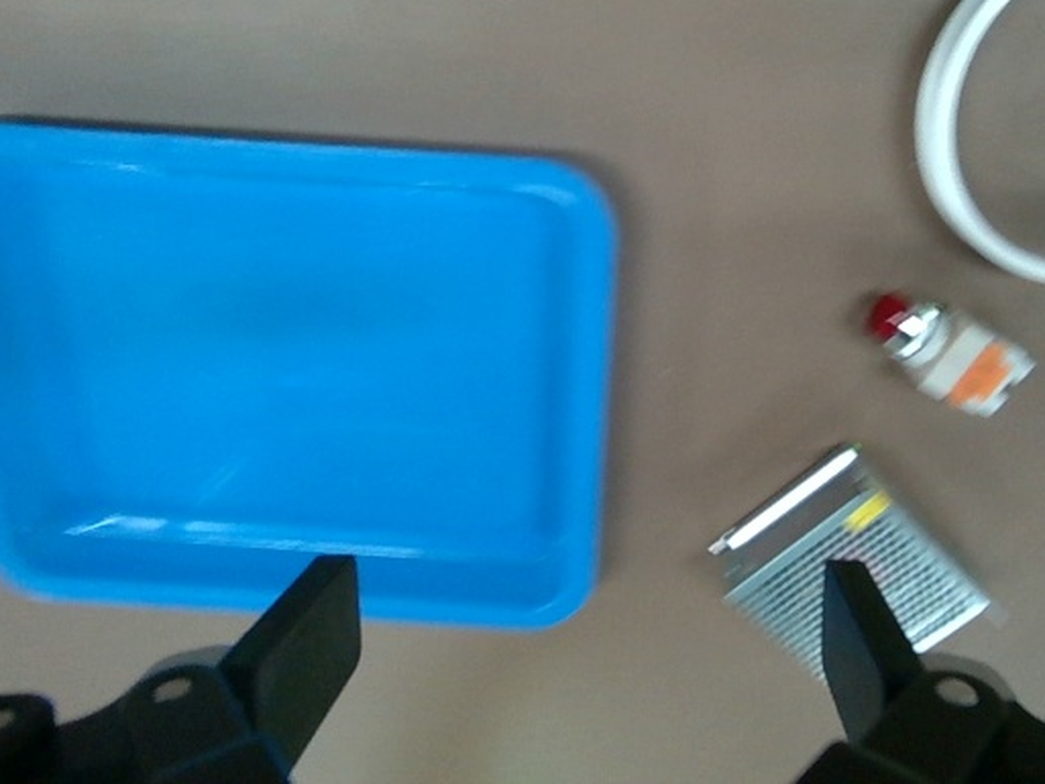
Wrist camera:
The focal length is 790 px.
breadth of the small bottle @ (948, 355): 0.04m
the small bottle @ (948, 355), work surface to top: 0.03m
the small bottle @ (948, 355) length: 0.08m
